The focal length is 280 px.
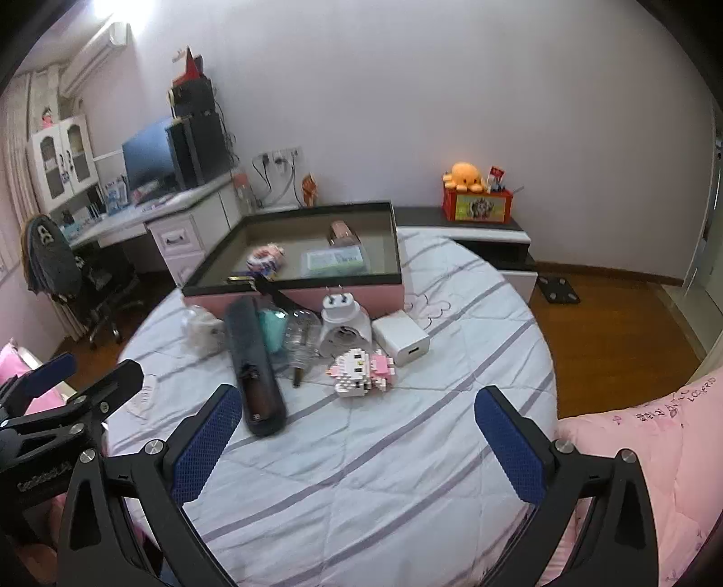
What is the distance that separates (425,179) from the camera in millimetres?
1334

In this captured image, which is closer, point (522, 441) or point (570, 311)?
point (522, 441)

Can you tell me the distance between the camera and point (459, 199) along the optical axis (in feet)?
3.86

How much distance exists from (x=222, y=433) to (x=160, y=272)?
8.315 ft

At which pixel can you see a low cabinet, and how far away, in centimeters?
[488,234], 114.1 centimeters

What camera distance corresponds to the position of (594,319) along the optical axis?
1.17 m

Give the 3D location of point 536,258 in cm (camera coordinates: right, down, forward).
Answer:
(117.0, -33.0, 152.2)

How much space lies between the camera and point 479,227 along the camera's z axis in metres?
1.19

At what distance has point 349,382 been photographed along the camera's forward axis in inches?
9.13

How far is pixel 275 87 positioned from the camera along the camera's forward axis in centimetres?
105.8

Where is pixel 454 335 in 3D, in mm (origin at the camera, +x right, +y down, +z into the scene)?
(105, 28, 285)

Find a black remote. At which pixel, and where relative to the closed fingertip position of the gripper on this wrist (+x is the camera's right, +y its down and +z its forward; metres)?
(254, 365), offset (-0.095, 0.015, 0.113)

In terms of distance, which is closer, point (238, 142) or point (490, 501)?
point (490, 501)

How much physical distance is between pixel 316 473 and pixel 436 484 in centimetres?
9.2

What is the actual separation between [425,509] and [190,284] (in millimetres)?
372

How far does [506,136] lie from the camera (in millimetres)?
1096

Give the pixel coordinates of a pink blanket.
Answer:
(640, 452)

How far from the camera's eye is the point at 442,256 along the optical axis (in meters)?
0.41

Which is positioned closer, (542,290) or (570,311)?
(570,311)

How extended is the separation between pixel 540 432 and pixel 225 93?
1.76m

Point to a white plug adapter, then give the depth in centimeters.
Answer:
[344, 323], 26.6 centimeters

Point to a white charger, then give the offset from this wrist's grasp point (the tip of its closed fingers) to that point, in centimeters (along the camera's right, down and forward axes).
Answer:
[401,336], offset (4.3, -1.0, 14.0)
